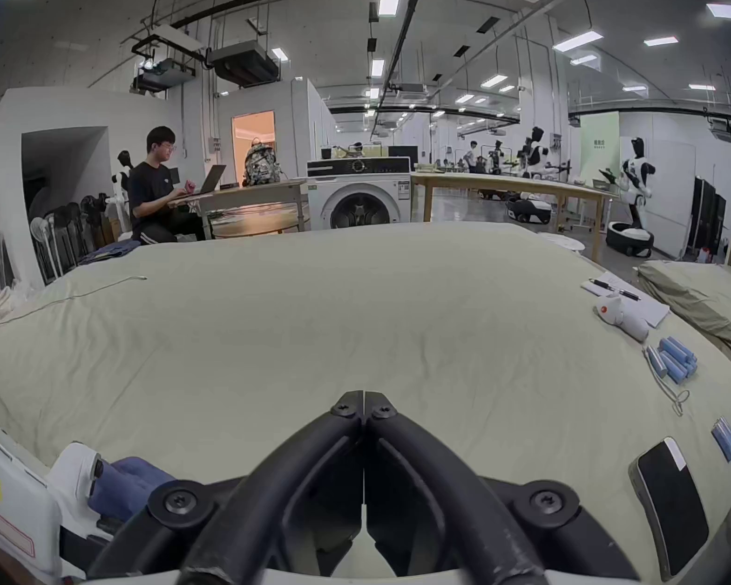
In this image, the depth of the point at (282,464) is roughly 2.6in.
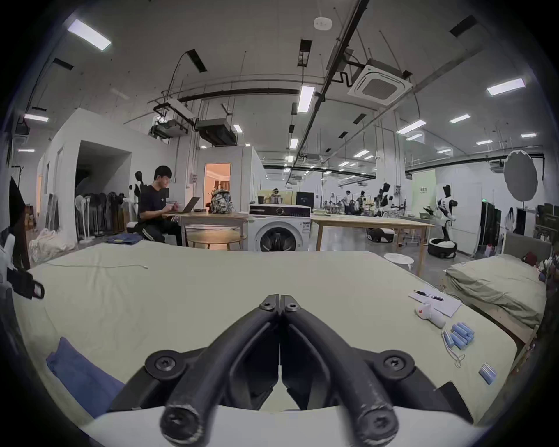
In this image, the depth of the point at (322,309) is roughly 18.1in.
